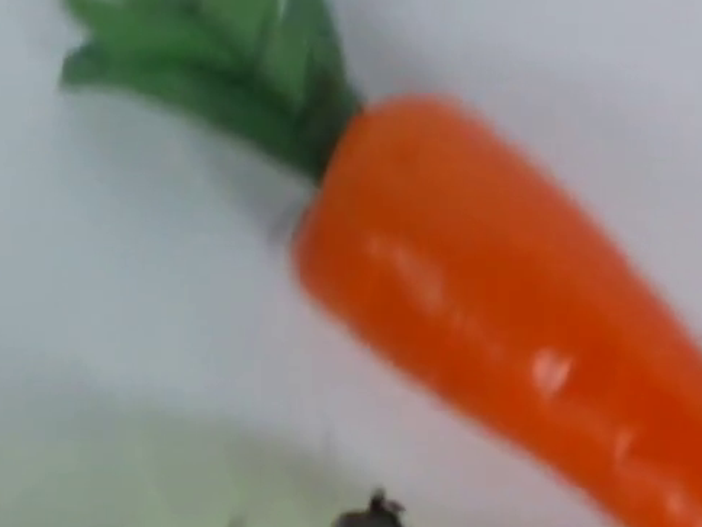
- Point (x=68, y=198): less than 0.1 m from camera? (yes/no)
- no
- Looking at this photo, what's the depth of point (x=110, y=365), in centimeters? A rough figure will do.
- ~24 cm
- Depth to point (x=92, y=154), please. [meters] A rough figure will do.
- ~0.25 m
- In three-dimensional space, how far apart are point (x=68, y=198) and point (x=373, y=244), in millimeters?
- ~67 mm
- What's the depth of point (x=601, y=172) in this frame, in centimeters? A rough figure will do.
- ~25 cm
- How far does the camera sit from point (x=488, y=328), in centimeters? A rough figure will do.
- ~21 cm
